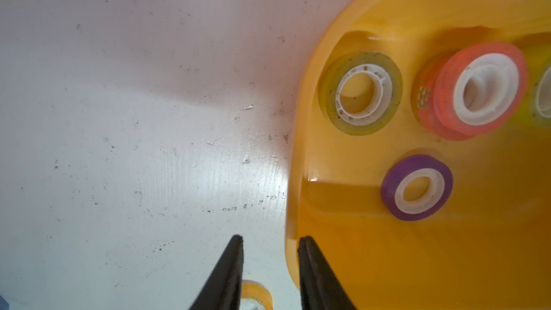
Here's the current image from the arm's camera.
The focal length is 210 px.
**Question:** Which side edge, right or left, could the red-orange roll at (487, 49) reach with the shorter sideways trip?
**Answer:** right

**Question:** With only rightward moves allowed in the camera's view, which of the olive-yellow roll at (327, 97) or the red-orange roll at (487, 49) should be moved to close the gap between them?
**Answer:** the olive-yellow roll

